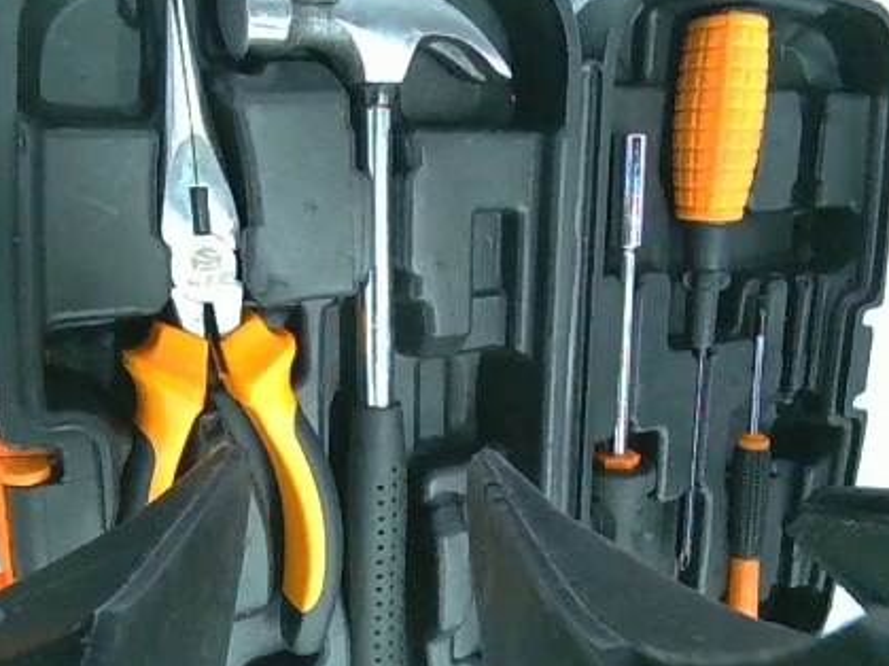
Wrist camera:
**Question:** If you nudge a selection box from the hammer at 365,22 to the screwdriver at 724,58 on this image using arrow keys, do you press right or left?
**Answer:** right

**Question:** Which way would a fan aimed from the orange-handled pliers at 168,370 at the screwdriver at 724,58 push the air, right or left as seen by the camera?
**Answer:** right

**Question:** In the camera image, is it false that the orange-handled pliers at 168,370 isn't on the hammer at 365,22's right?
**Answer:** no

